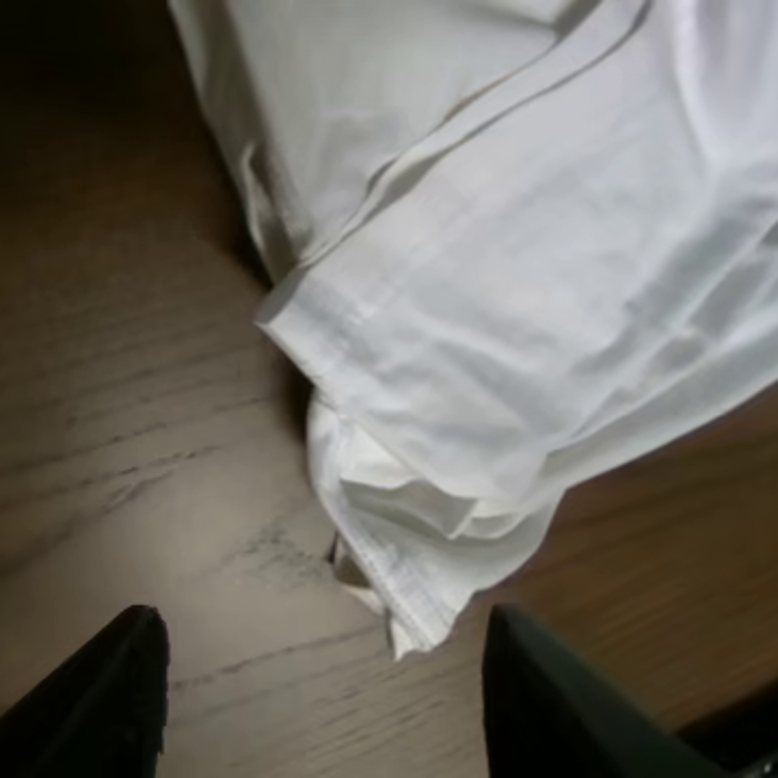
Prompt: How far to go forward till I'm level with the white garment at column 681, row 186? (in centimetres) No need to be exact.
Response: 13 cm.

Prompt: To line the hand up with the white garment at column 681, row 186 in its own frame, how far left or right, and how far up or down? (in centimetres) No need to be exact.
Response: Right by 10 cm, then up by 4 cm.

